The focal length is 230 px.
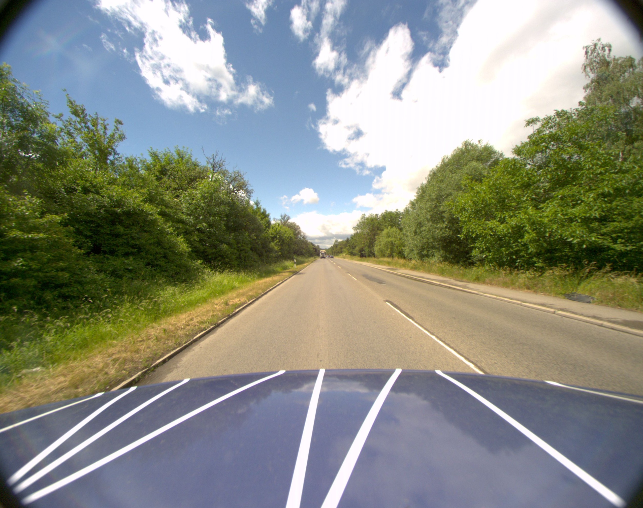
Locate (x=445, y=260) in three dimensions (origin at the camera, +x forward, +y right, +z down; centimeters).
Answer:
(1886, 1028, 31)

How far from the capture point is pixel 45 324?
196 inches

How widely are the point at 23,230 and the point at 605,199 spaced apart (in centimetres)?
2005

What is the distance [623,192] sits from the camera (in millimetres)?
9303

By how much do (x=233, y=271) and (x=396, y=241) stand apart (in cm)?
3027

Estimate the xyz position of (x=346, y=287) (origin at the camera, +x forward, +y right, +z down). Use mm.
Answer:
(10981, 1181, 1504)

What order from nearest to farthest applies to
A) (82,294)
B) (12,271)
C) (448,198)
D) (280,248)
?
1. (12,271)
2. (82,294)
3. (448,198)
4. (280,248)

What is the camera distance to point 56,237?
218 inches

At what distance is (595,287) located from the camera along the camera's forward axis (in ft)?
23.6

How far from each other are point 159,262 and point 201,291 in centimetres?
237

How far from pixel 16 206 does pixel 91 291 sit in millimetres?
2550

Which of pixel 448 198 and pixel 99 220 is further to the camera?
pixel 448 198

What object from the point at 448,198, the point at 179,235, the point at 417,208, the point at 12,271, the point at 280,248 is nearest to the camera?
the point at 12,271

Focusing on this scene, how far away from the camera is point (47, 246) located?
17.3 ft

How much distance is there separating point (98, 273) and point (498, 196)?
17071 mm

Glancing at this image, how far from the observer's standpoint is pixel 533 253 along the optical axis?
31.0ft

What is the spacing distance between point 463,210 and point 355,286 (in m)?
8.73

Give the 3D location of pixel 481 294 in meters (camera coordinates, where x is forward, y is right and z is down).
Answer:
(9.48, 6.65, 1.58)

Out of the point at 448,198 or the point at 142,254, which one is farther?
the point at 448,198

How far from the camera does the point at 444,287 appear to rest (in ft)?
38.3

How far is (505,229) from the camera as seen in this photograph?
1016 cm

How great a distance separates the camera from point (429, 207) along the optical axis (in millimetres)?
18143

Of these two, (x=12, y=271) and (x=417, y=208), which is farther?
(x=417, y=208)
